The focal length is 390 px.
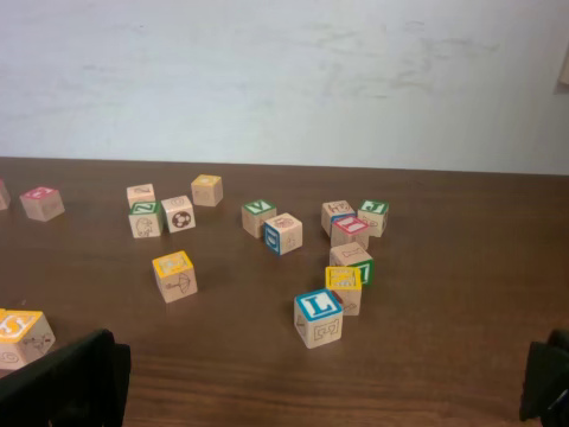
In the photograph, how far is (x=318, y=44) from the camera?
538 millimetres

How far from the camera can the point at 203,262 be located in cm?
41.1

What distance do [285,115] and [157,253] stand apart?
0.290 m

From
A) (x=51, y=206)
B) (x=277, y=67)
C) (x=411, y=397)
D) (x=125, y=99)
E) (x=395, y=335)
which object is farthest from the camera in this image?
(x=125, y=99)

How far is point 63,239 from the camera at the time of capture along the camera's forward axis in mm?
456

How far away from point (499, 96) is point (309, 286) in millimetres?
415

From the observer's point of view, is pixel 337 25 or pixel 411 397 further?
pixel 337 25

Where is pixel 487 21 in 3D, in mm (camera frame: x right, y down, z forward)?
(276, -260, 501)

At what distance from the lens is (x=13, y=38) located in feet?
1.897

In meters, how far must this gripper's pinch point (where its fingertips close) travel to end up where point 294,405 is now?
0.198

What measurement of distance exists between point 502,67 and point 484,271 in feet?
1.043

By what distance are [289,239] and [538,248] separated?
28.3 cm

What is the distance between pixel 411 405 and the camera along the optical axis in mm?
263

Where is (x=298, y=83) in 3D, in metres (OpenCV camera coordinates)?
(0.021, -0.192, 0.567)

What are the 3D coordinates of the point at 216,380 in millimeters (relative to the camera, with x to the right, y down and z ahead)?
(-50, 123, 286)

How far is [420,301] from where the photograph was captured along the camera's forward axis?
0.350 meters

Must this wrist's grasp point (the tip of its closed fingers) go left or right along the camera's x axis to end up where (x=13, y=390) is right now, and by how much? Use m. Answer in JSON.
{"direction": "left", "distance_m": 0.048}

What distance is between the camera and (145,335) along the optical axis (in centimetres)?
32.6

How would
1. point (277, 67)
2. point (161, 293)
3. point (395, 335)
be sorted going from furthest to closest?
point (277, 67)
point (161, 293)
point (395, 335)

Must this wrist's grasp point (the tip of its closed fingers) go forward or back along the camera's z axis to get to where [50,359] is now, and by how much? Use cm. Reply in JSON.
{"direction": "back", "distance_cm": 2.4}

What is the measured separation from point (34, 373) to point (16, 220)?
0.520 m

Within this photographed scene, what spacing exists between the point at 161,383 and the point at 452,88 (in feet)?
1.719

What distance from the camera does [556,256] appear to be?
40.4cm

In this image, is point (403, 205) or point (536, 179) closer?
point (403, 205)

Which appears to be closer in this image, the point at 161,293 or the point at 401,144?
the point at 161,293

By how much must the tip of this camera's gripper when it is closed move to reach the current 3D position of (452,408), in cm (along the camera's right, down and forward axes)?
(11.1, 10.1, 16.4)

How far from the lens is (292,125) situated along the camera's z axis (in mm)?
598
